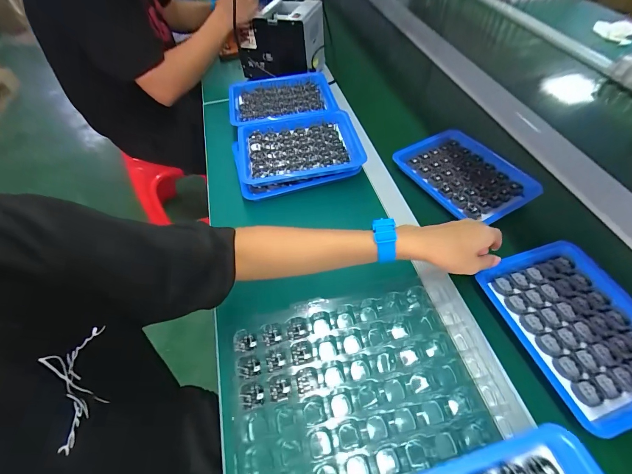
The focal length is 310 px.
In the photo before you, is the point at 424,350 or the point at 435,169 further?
the point at 435,169

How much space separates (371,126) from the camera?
1.448 meters

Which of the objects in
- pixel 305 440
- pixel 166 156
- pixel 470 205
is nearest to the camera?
pixel 305 440

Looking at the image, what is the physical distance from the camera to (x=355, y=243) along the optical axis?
354 millimetres

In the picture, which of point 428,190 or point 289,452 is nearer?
point 289,452

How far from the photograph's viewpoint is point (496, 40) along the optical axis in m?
1.099

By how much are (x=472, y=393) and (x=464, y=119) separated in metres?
1.579

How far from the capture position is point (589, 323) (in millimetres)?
401

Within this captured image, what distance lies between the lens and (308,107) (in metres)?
0.643

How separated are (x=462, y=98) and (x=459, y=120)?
0.363ft

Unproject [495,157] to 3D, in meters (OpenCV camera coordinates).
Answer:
(0.331, -0.147, 0.569)

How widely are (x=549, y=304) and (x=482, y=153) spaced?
0.990 ft

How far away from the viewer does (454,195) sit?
53.6 cm

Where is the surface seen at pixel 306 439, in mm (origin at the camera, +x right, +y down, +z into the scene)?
(-10, 214, 326)

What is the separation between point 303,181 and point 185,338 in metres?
0.839

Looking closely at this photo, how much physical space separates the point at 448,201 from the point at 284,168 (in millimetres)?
289

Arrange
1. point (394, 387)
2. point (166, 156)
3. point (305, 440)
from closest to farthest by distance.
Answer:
point (305, 440)
point (394, 387)
point (166, 156)

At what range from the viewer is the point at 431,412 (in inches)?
13.87

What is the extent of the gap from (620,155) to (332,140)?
93.6cm

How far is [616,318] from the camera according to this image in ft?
1.318

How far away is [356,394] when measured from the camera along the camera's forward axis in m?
0.348

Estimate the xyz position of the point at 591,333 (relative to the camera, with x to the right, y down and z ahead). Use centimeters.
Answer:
(35.3, 12.4, 39.4)
